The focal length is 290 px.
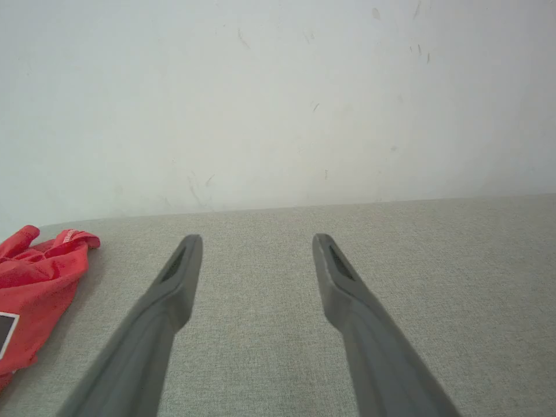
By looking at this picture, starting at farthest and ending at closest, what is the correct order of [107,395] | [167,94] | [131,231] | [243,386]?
[167,94]
[131,231]
[243,386]
[107,395]

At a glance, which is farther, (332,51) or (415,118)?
(415,118)

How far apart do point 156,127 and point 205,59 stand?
0.148 m

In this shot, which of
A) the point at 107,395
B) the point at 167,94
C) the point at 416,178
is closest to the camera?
the point at 107,395

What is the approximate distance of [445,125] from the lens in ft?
1.743

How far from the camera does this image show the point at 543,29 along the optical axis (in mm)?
450

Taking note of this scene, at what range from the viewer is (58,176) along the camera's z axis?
0.531m

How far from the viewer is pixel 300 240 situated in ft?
1.174

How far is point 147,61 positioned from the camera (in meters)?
0.436

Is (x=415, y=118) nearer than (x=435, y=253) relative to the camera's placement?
No

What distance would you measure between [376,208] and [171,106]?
1.231 ft

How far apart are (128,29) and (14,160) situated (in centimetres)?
33.9

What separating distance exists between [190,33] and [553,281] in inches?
21.59

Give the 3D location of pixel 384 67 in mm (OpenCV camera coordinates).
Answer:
(174, -232, 467)

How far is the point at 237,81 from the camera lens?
0.463m

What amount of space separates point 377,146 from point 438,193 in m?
0.189

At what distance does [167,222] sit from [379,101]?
405 mm

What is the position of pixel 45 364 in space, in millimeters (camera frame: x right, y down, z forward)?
(-190, 128, 222)

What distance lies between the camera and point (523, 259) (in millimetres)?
317

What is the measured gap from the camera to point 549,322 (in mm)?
244

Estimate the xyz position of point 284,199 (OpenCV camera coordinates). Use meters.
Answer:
(0.012, -0.018, 0.596)

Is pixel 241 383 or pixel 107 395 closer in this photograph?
pixel 107 395

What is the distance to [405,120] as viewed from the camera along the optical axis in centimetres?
52.1
